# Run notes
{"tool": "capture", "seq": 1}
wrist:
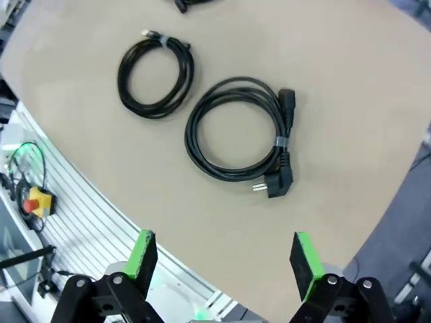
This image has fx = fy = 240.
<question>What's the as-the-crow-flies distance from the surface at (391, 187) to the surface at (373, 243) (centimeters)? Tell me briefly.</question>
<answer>Roughly 101.6 cm in a straight line.</answer>
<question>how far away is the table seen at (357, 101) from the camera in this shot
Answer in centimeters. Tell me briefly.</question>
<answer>I'd estimate 31.1 cm.</answer>
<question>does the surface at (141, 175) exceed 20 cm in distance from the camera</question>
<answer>yes</answer>
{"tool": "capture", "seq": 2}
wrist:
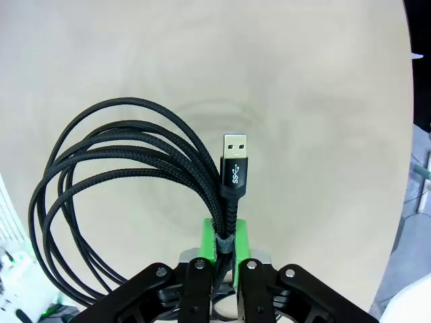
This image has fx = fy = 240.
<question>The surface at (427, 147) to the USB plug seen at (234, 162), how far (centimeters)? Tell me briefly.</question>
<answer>It's about 179.9 cm.</answer>
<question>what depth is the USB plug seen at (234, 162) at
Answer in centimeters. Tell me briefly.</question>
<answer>The depth is 11.8 cm.</answer>
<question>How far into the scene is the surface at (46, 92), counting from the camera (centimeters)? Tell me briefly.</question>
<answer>Its depth is about 22.6 cm.</answer>
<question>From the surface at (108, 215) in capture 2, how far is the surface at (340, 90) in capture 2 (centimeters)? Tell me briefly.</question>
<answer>31.6 cm or so.</answer>
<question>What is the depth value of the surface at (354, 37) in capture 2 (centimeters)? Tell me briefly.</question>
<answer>Approximately 21.6 cm.</answer>
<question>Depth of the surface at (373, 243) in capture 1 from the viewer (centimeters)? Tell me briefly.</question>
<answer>105.5 cm from the camera.</answer>
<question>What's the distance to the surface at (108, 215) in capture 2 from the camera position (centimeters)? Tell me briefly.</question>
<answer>Somewhere near 28.4 cm.</answer>
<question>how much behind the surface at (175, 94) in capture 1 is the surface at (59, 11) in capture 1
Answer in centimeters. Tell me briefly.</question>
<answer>The surface at (59, 11) in capture 1 is farther by 12.1 cm.</answer>
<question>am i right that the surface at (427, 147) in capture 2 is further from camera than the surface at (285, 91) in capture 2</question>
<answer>yes</answer>
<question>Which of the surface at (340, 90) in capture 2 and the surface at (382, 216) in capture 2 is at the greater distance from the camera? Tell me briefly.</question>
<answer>That would be the surface at (382, 216) in capture 2.</answer>
